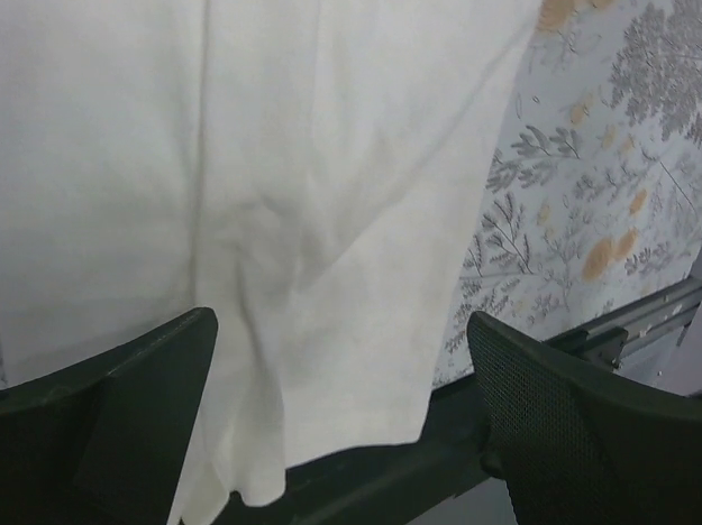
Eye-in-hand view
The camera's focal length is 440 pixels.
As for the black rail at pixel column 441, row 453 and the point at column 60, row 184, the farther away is the black rail at pixel column 441, row 453.
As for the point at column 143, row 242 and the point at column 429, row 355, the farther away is the point at column 429, row 355.
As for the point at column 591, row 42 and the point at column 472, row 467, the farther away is the point at column 472, row 467.
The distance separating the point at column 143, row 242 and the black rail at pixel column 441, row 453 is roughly 27.7 cm.
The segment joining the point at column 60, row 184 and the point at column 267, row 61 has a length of 7.7 cm.
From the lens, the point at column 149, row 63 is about 12.9 cm away.
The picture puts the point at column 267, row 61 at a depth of 14.9 cm.
